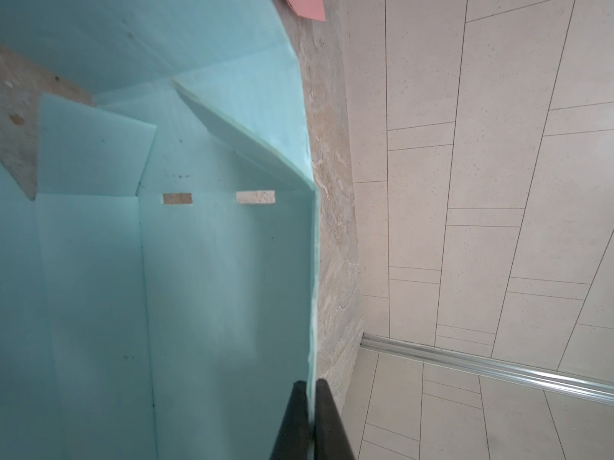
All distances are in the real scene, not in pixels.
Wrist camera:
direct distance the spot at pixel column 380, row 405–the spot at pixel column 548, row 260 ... 48.2 cm
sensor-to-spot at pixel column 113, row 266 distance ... 13.2 cm
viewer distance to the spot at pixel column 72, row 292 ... 11.5 cm
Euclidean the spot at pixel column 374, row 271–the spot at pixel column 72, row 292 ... 65.2 cm
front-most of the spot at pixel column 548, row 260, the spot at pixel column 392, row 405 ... The spot at pixel column 548, row 260
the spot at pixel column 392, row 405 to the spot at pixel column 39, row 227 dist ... 74.1 cm
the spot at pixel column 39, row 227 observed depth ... 10.7 cm
